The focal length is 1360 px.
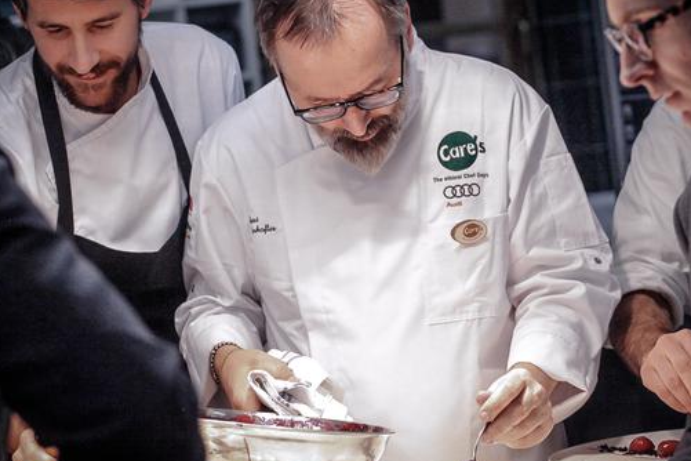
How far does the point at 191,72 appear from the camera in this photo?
2.93m

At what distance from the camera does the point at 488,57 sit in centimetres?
675

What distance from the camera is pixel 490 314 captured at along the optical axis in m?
2.43

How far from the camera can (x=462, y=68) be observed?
260 cm

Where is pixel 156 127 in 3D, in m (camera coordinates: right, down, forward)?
(-0.40, -0.22, 2.86)

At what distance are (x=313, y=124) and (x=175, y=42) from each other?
60 centimetres

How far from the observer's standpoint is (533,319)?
2.34 meters

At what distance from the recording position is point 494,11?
21.5 feet

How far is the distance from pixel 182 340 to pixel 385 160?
0.50 m

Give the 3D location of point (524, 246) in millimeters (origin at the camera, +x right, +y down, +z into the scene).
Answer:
(324, 29, 2444)

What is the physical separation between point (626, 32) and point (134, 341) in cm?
69

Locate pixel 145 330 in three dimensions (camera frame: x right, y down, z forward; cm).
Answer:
(-17, 8, 115)

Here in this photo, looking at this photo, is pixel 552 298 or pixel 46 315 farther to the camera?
pixel 552 298

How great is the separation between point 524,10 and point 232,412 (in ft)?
15.2

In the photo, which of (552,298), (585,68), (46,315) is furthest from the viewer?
(585,68)

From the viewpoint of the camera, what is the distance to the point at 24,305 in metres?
1.08

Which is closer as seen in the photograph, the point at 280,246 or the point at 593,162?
the point at 280,246

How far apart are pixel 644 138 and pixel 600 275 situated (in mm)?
361

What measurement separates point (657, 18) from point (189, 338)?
128 cm

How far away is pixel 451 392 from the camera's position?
2409mm

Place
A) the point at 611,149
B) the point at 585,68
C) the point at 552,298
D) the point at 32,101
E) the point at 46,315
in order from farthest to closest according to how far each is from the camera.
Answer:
1. the point at 585,68
2. the point at 611,149
3. the point at 32,101
4. the point at 552,298
5. the point at 46,315

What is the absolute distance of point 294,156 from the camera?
257 centimetres

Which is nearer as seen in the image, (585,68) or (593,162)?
(593,162)
